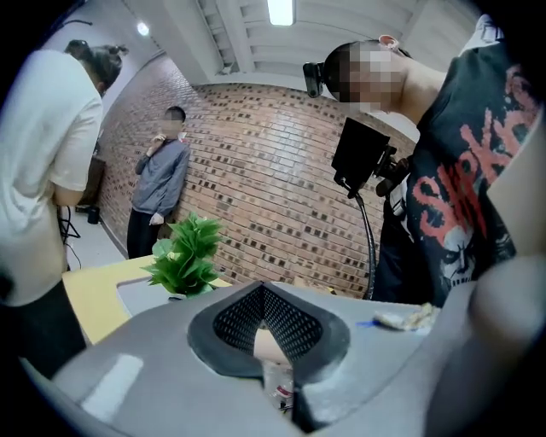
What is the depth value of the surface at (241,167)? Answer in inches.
39.6 in.
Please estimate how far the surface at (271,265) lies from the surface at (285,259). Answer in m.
0.111 m.
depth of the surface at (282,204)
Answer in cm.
95.8 cm.
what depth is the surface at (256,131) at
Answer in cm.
101.6 cm.
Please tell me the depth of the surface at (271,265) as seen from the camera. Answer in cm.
93.6 cm.
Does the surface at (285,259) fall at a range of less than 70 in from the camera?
Yep.
